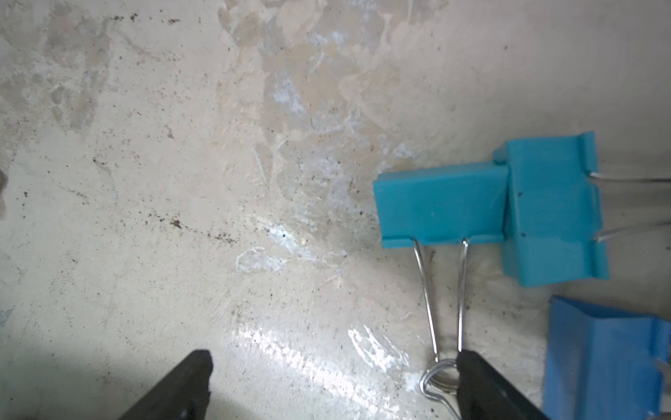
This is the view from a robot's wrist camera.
the teal clip at [440, 204] depth:
11.5 cm
pixel [414, 280] depth:
13.6 cm
pixel [574, 337] depth:
10.6 cm
pixel [154, 202] depth:
18.0 cm
pixel [460, 191] depth:
11.1 cm
